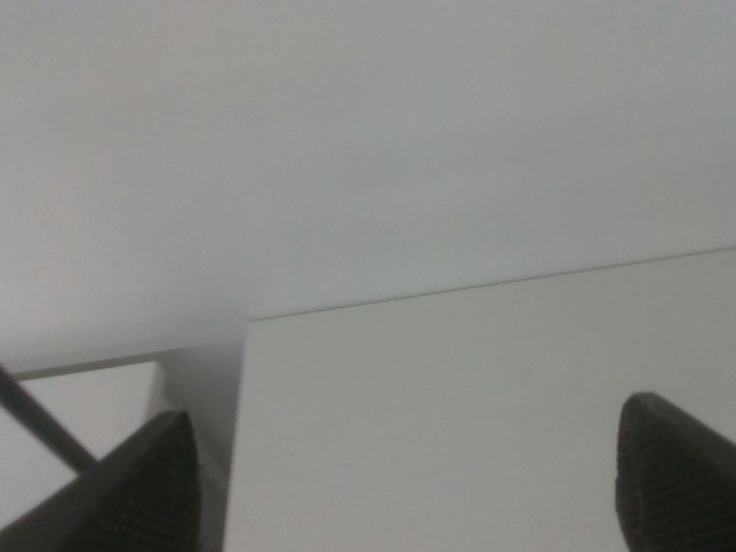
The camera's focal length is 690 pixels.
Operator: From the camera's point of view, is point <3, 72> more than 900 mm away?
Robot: no
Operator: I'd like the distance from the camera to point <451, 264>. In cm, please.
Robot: 72.2 cm
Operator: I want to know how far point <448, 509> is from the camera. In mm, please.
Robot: 607 mm
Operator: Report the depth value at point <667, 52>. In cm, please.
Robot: 54.2 cm
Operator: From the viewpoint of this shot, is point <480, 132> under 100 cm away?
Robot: yes
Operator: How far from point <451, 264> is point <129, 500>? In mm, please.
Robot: 640 mm
